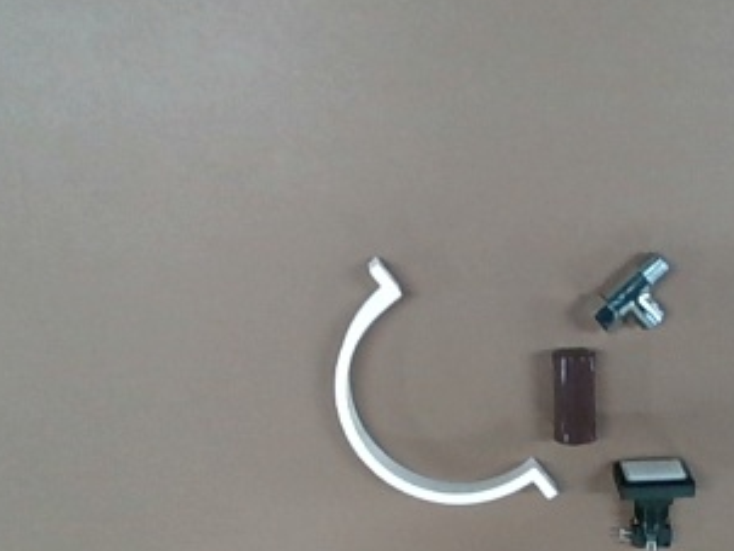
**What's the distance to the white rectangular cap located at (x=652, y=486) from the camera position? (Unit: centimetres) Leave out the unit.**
60.6

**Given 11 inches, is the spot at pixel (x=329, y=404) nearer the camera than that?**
No

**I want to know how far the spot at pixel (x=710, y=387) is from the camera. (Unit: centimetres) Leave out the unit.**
62.5

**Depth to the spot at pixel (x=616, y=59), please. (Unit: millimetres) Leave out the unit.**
601

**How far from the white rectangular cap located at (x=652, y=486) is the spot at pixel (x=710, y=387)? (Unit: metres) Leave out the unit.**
0.081

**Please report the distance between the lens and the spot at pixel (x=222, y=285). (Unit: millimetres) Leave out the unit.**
643

